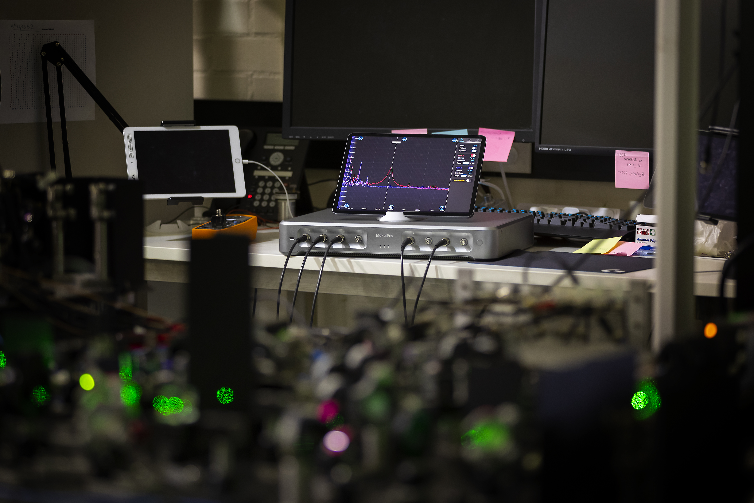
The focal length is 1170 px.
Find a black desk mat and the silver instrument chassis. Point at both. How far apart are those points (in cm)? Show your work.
Black desk mat: at (573, 262), depth ≈ 200.7 cm
Silver instrument chassis: at (420, 228), depth ≈ 199.9 cm
Offset across the image ≈ 26.8 cm
Depth offset = 200.7 − 199.9 = 0.8 cm
Distance = √(offset across the image² + depth offset²) = √(26.8² + 0.8²) = 26.8 cm
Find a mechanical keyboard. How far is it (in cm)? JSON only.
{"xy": [572, 224], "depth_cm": 220.2}
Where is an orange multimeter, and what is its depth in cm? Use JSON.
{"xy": [227, 226], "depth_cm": 219.0}
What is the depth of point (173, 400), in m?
1.240
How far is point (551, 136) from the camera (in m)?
2.249
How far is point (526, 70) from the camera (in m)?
2.269
